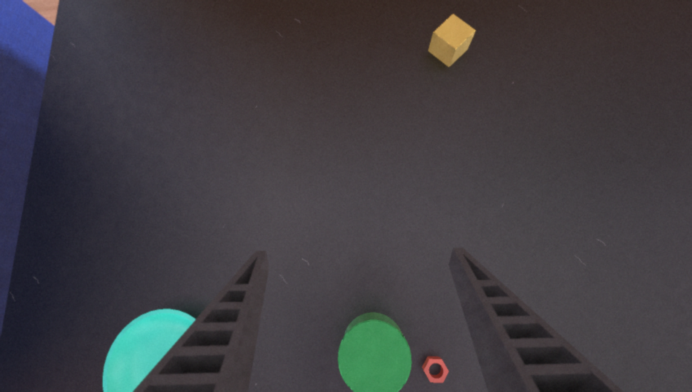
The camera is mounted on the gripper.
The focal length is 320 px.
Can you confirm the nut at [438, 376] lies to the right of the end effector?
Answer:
yes
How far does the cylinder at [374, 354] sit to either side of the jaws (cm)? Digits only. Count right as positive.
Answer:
+1.4
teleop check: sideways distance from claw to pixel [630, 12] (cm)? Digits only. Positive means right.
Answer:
+27.6
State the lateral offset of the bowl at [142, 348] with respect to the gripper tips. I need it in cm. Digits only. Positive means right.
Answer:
-17.2
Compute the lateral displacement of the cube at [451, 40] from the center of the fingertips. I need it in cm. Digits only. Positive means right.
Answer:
+9.5
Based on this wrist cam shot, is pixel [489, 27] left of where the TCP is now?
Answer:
no
